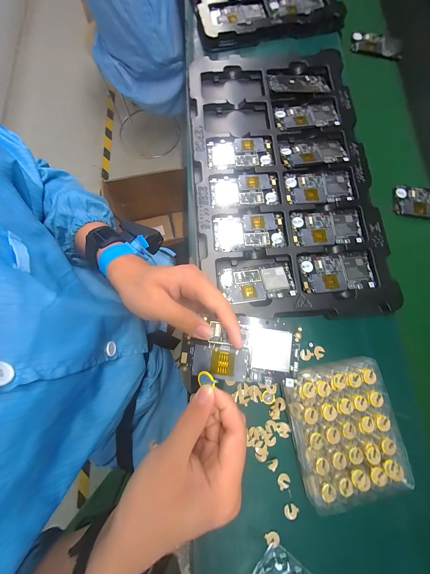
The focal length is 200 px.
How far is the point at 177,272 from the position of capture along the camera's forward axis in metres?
0.210

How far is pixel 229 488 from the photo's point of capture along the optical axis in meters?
0.158

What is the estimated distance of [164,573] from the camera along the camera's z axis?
0.178 meters

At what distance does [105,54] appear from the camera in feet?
2.556

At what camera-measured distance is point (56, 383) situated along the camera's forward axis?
19.4cm

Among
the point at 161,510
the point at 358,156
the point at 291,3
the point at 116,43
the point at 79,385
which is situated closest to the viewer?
the point at 161,510

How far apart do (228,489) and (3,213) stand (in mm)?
303

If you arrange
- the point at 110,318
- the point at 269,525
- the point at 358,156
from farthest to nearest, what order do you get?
the point at 358,156 > the point at 269,525 > the point at 110,318

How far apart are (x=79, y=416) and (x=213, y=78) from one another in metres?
0.646

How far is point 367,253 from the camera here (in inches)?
14.12

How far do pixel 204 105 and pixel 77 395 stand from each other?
0.540 metres

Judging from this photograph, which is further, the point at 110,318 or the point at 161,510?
the point at 110,318

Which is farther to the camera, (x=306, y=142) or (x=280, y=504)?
(x=306, y=142)

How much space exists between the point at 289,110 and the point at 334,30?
0.284 m

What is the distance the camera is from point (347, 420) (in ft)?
0.957

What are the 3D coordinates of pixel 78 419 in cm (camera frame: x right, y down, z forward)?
(-15.9, 15.4, 23.6)

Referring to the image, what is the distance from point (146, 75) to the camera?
80.5 centimetres

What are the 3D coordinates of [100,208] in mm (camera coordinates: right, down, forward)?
(-168, -115, 298)

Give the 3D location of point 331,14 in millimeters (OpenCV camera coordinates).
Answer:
(267, -621, 463)

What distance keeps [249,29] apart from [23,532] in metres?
0.887

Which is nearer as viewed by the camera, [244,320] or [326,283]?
[244,320]

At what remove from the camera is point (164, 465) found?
167 millimetres

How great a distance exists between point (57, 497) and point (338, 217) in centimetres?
55.2
